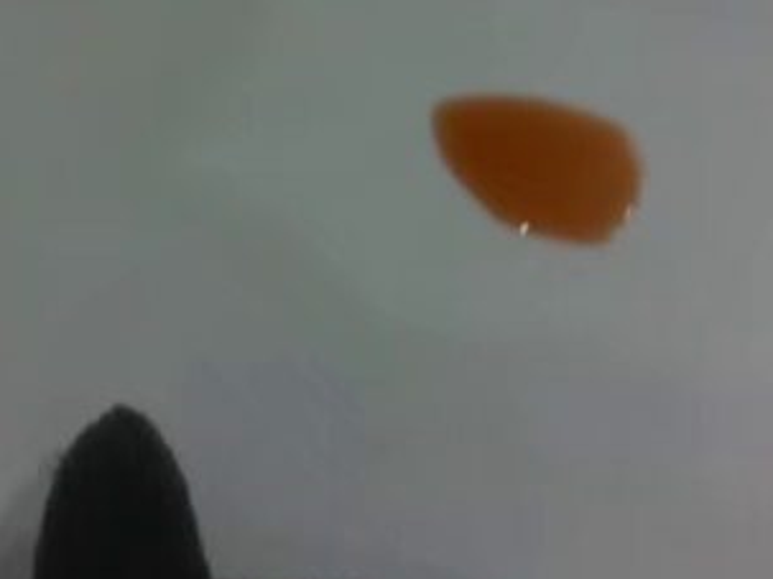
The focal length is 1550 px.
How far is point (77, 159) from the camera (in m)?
0.280
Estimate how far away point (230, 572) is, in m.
0.244
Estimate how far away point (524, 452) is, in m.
0.266
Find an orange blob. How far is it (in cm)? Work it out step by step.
Location: (554, 169)
Edges: (443, 148), (638, 187)
Size in pixels = √((638 − 443)² + (187 − 148)²) = 199 px
Actual size ≈ 3.9 cm
Distance from the camera = focal length × actual size ÷ size in pixels = 1550 × 3.9 ÷ 199 = 30.4 cm
